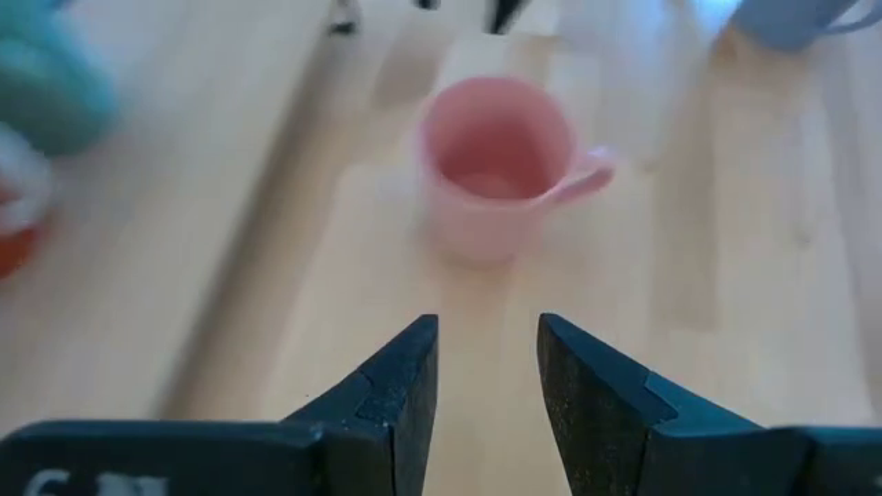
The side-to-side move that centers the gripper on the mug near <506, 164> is 3.4 cm right.
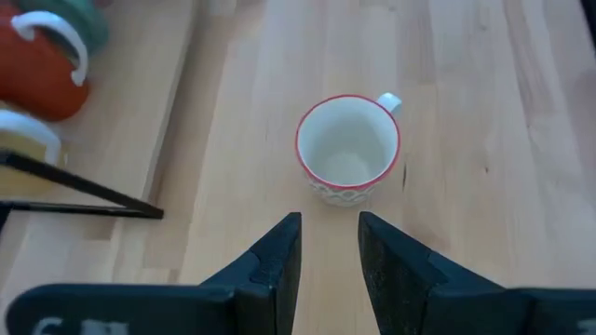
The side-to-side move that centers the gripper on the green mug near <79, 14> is 25.8 cm left.
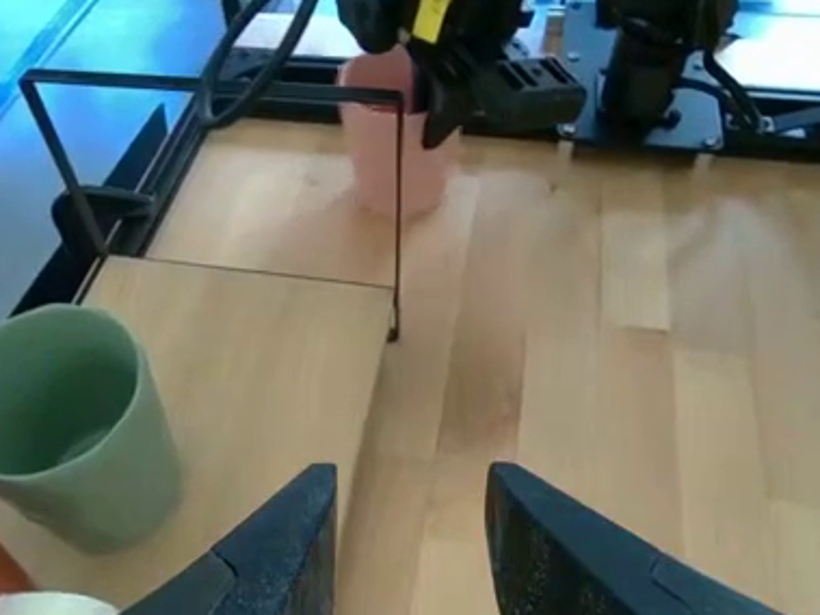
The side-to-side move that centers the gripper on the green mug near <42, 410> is 15.7 cm left.
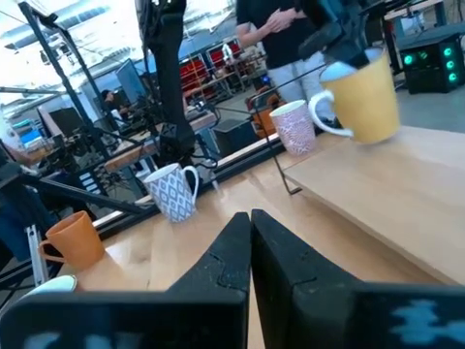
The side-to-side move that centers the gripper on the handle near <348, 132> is 18.7 cm right.
